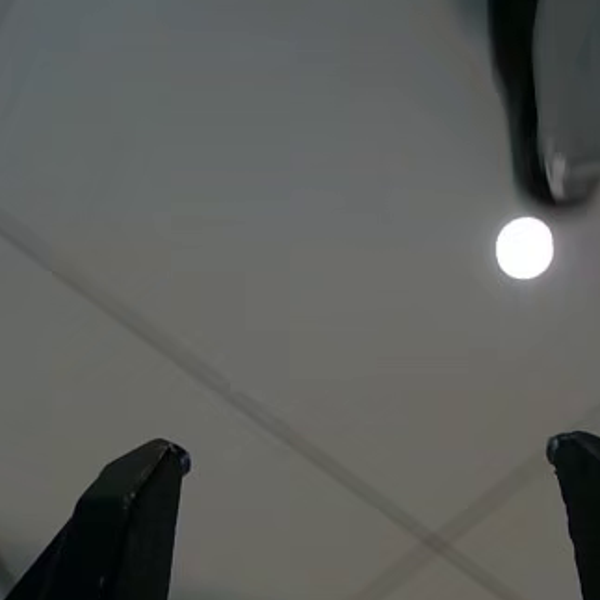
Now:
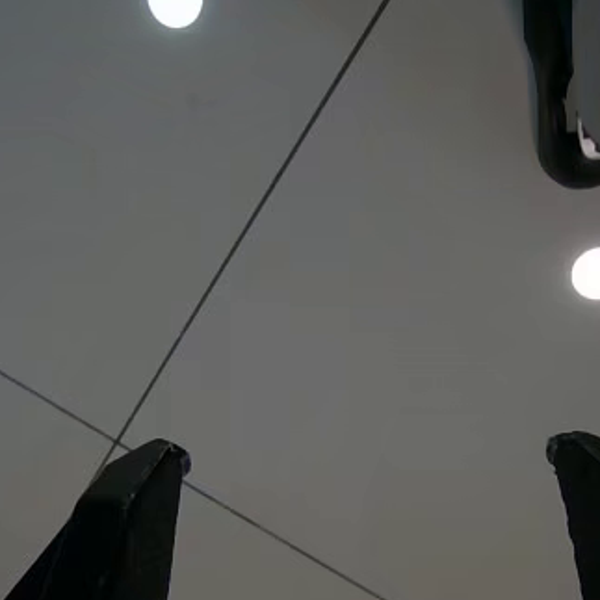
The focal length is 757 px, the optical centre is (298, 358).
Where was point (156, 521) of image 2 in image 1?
on the gripper
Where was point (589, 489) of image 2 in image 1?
on the gripper
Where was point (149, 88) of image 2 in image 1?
out of view
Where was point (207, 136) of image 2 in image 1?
out of view
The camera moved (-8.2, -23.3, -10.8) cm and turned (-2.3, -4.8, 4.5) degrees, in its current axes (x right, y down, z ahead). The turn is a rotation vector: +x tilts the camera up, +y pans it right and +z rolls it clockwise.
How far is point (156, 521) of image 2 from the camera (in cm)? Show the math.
In image 1: it moves with the camera, so can't triangulate
Depth ≈ 9.3 cm
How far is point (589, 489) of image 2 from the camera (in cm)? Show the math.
In image 1: it moves with the camera, so can't triangulate
Depth ≈ 9.9 cm
